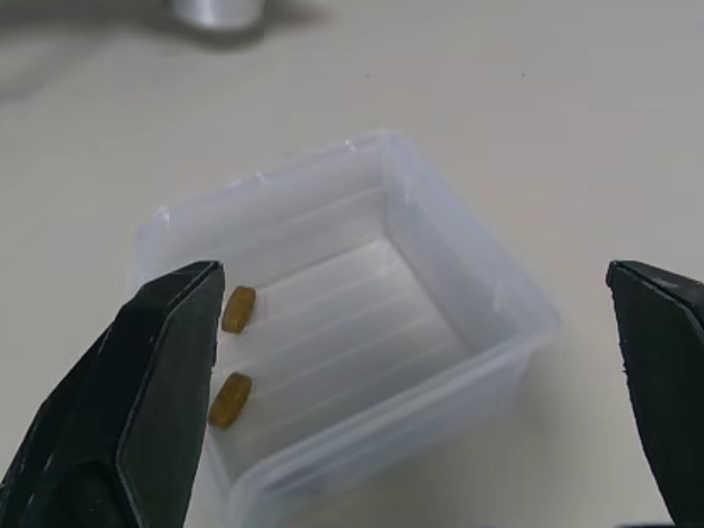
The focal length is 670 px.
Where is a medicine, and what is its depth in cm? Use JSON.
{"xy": [227, 407], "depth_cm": 21.0}
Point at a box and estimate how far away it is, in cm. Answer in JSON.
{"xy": [396, 327], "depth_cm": 23.5}
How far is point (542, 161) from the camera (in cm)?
29.7
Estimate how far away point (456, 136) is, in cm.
31.4
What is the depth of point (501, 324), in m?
0.23
